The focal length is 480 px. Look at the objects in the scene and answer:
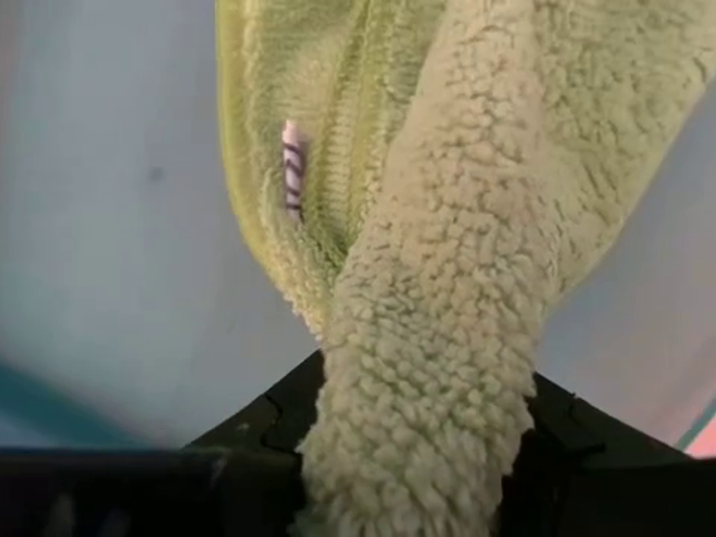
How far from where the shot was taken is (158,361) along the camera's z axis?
0.533 feet

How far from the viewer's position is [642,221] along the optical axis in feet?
0.41

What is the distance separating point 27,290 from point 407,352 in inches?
6.05

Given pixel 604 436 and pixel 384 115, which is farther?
pixel 384 115

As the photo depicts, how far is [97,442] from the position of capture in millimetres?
171

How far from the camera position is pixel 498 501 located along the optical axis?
0.202ft

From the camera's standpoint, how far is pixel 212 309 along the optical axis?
0.502ft

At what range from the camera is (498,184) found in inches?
2.82

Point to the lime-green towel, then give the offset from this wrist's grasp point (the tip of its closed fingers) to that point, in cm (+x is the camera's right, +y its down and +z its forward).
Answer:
(421, 391), offset (-0.3, -0.4, -4.7)

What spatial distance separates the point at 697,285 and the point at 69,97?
0.18 metres

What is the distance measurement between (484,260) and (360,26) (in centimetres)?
7.4

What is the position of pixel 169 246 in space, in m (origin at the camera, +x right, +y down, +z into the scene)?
(-0.058, -0.007, 0.150)

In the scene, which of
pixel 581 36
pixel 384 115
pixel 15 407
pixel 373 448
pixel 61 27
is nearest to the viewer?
pixel 373 448

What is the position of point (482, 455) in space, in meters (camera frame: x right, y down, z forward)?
(0.016, 0.024, 0.061)

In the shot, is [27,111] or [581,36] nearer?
[581,36]

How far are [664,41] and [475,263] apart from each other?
0.199 ft

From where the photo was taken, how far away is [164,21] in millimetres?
131

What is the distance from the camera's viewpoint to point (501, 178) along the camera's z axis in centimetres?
7.2
